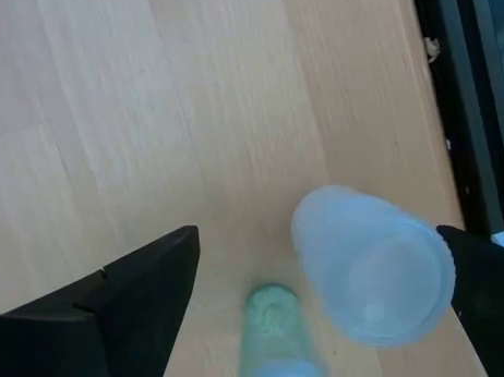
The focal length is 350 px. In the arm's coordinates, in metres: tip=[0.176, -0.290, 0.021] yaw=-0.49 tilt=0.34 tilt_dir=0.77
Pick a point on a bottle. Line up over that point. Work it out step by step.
Bottle: at (374, 256)
Going straight down, the gripper lands at: (315, 245)
Offset right in the image ≈ 0.007 m
Offset up in the image ≈ 0.004 m
Image right, in the arm's axes = (cos(yaw), sin(yaw)) = (cos(-0.49), sin(-0.49)) = (0.882, -0.471)
Image up, in the arm's axes = (-sin(yaw), cos(yaw)) = (0.471, 0.882)
Move = offset right × image right + offset up × image up = 0.007 × (0.882, -0.471) + 0.004 × (0.471, 0.882) = (0.008, 0.000) m
New position = tip + move = (0.176, -0.290) + (0.008, 0.000) = (0.184, -0.290) m
Length of the move = √(0.008² + 0.000²) = 0.008 m
Lined up before moving (within 0.02 m)? 0.008 < 0.02, so yes
